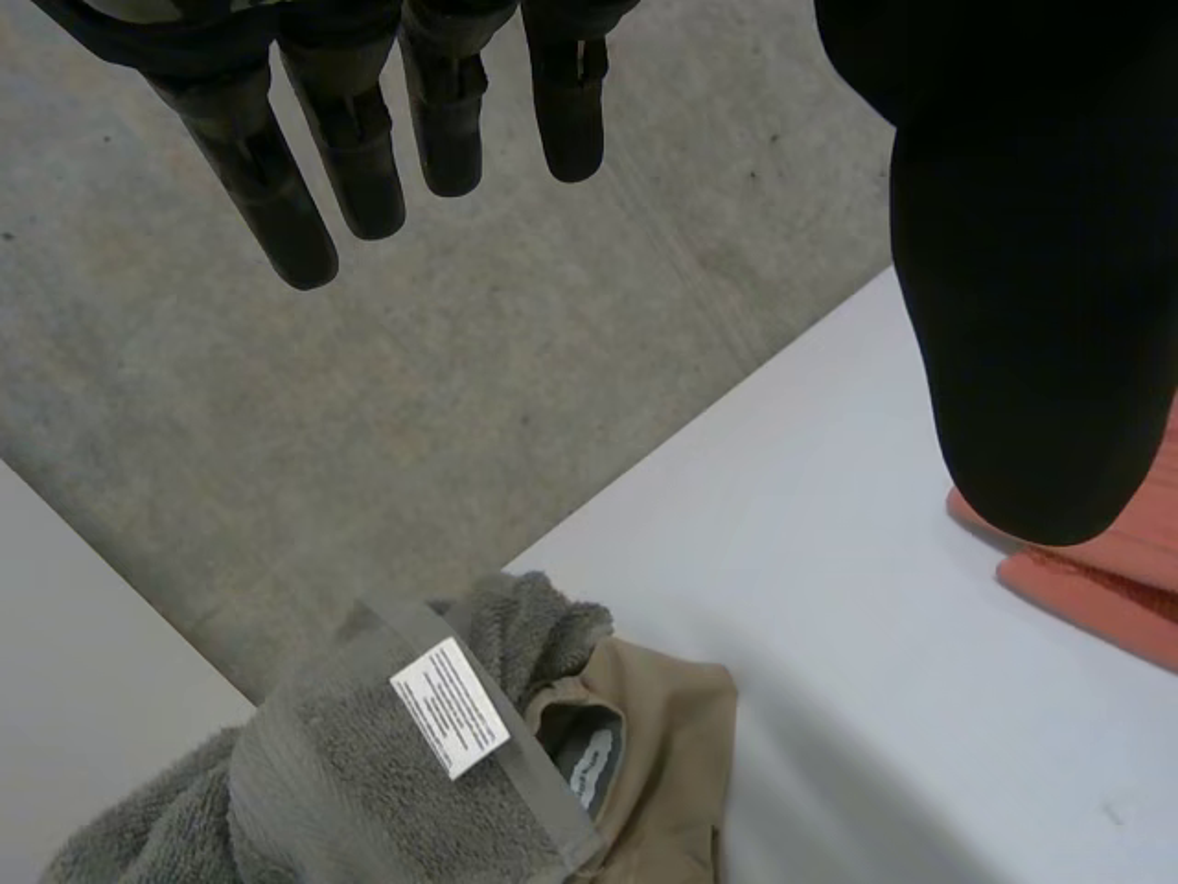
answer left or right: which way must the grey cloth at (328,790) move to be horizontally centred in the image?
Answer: right
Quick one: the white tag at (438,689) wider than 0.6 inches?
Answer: yep
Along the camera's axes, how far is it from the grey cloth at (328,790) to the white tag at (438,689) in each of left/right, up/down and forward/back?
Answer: 1.5 inches right, 1.3 inches up, 0.4 inches forward
